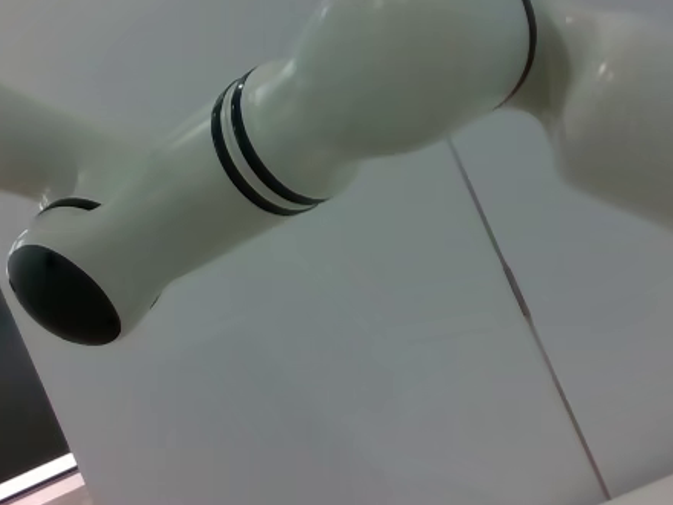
1. Tell me how far into the scene point [659, 342] sits, measured from the camera. Give it in metres.
0.767 m
2. Range to point [216, 415]? Give it in metres.
0.782 m
3. Find the distance between point [638, 296] and the camera. Give it in metres.
0.764 m
4. What's the z-distance of point [240, 342] from the camera? Give it in metres.
0.774 m
5. how far away is point [659, 342] from point [60, 378]
Give it in metres.
0.497 m
6. Estimate how far from the lens point [115, 5] is. Give it in metres.
0.745 m
7. Tell me how far into the scene point [60, 378] sits, measured from the camera. Give it in metres.
0.783 m
8. Find the depth of point [416, 190]. Give it in metres.
0.758 m
